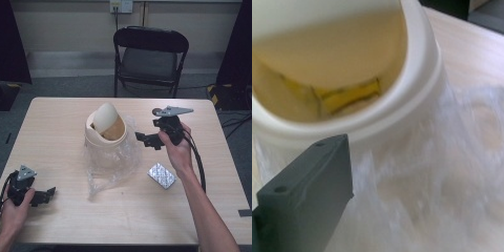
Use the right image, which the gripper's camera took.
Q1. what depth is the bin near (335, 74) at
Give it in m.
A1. 0.202 m, roughly.

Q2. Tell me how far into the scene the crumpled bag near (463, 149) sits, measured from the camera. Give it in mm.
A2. It's 203 mm away.

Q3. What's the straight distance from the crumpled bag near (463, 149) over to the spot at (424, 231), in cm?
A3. 7.0 cm or so.

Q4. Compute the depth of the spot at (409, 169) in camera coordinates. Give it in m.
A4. Approximately 0.176 m.

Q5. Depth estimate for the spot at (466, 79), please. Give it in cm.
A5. It's about 37.1 cm away.

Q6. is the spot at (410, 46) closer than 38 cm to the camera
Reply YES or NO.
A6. YES

